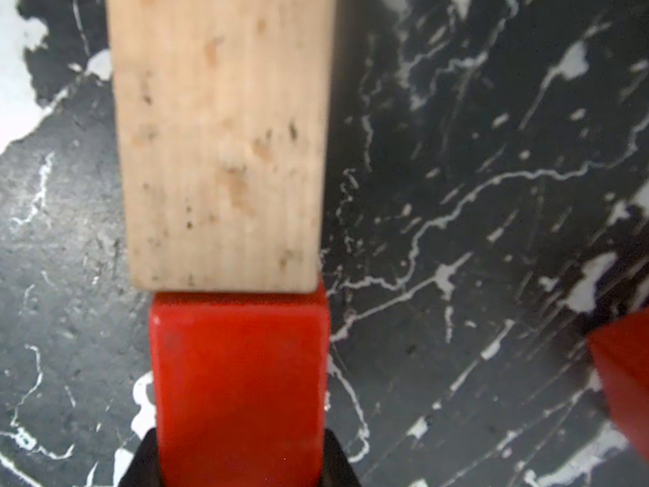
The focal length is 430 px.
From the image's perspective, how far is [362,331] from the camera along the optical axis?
0.342ft

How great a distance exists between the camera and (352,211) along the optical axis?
93 mm

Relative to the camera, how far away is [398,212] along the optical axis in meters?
0.095

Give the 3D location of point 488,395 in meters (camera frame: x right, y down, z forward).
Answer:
(0.038, 0.033, 0.116)

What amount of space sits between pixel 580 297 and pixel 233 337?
0.083 metres

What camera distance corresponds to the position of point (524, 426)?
0.121 metres

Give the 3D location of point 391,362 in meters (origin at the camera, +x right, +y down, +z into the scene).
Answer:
(0.014, 0.025, 0.109)

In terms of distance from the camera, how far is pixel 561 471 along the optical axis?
128mm

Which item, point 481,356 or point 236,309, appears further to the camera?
point 481,356

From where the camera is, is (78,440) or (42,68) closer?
(42,68)

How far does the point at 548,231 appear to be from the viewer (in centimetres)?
10.2

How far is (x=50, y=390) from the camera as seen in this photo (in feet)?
0.321

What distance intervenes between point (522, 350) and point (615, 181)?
0.130ft

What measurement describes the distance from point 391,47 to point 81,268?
7.7cm

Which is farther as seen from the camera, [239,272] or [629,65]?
[629,65]

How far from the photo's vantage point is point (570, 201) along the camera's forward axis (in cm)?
10.0

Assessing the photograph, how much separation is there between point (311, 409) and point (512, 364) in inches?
2.48

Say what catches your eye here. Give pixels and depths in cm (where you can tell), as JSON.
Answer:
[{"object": "red block", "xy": [239, 368], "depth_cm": 6.5}, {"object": "wooden block", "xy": [222, 46]}]
